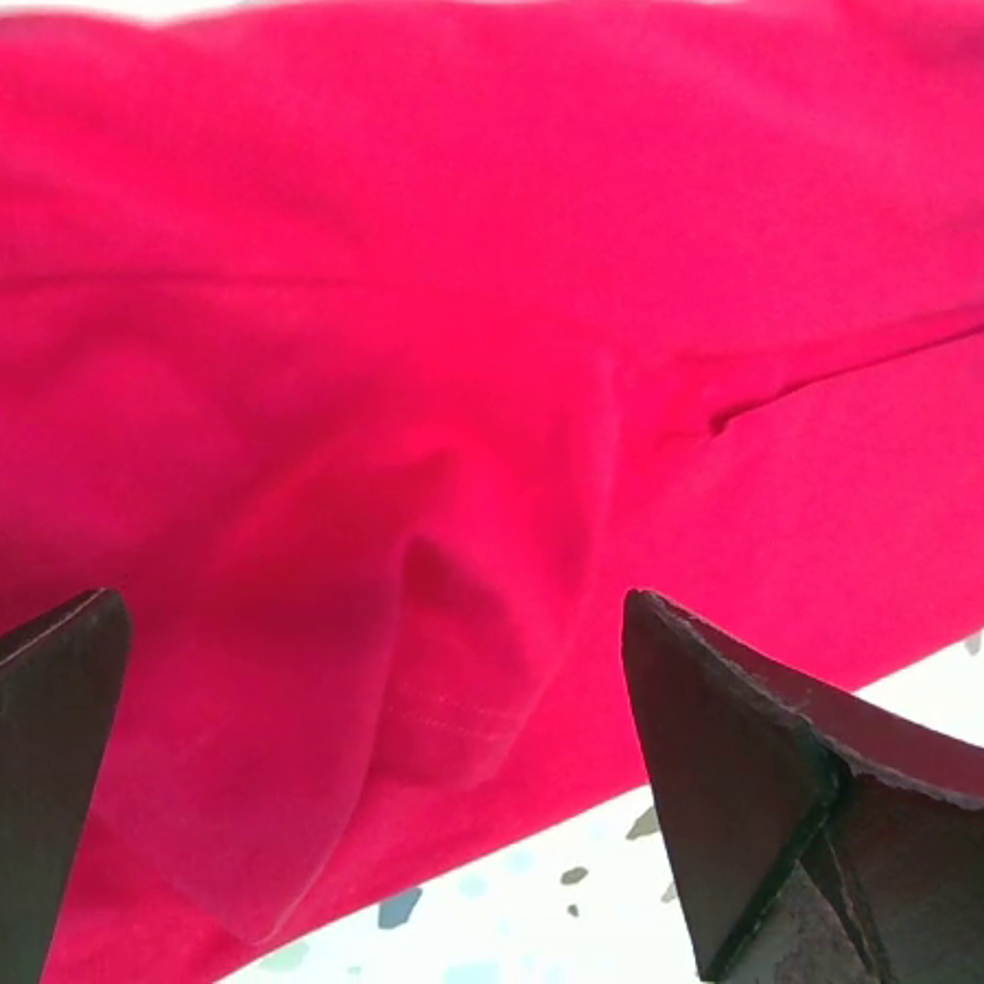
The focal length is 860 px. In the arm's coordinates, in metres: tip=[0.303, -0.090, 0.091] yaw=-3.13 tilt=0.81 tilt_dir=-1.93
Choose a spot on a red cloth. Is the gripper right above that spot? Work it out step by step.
Red cloth: pixel (427, 353)
Spot straight below the gripper: (303, 552)
Error right in the picture: about 0.032 m
Error up in the picture: about 0.046 m
Picture right, in the arm's axes = (cos(yaw), sin(yaw)) = (cos(-3.13), sin(-3.13)) = (-1.000, -0.012)
Picture up, in the arm's axes = (-sin(yaw), cos(yaw)) = (0.012, -1.000)
Move = error right * picture right + error up * picture up = 0.032 * (-1.000, -0.012) + 0.046 * (0.012, -1.000) = (-0.031, -0.046) m
New position = tip + move = (0.303, -0.090) + (-0.031, -0.046) = (0.272, -0.136) m
Distance to move = sqrt((-0.031)^2 + (-0.046)^2) = 0.055 m
Lined up (within 0.02 m)? 0.055 >= 0.02, so no
